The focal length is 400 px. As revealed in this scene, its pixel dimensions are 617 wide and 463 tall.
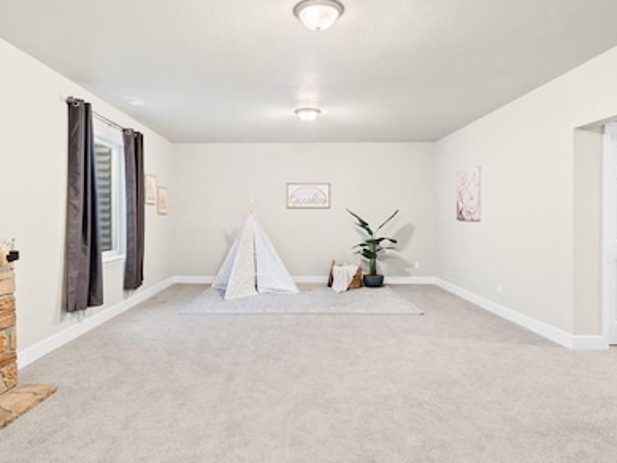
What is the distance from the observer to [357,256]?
6916 millimetres

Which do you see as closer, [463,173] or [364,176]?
[463,173]

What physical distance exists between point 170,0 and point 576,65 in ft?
10.5

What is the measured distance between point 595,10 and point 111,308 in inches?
191

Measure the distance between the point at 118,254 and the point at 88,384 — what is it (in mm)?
2331

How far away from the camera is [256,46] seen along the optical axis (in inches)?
111

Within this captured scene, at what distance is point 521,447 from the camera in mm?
2087

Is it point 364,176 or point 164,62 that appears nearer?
point 164,62

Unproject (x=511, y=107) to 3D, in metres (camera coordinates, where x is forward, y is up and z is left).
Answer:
(4.47, 1.36, -2.18)

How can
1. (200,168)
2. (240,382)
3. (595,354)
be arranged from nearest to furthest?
(240,382)
(595,354)
(200,168)

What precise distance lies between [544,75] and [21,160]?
4.34 meters

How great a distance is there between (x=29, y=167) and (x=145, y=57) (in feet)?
4.02

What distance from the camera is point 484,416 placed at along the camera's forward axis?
240 centimetres

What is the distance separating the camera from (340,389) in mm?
2715

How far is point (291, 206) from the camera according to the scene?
6838 mm

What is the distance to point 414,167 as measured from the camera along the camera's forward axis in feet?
22.5

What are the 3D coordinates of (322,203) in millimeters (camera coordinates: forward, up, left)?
(6850, 483, -213)

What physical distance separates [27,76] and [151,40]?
1102 mm

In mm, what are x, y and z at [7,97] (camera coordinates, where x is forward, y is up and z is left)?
(2720, 962, 2167)

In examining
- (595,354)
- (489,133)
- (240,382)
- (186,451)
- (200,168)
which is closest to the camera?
(186,451)

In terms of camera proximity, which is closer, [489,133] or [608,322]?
[608,322]

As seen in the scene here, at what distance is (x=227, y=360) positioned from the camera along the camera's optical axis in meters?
3.19

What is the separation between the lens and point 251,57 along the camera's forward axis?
302 cm
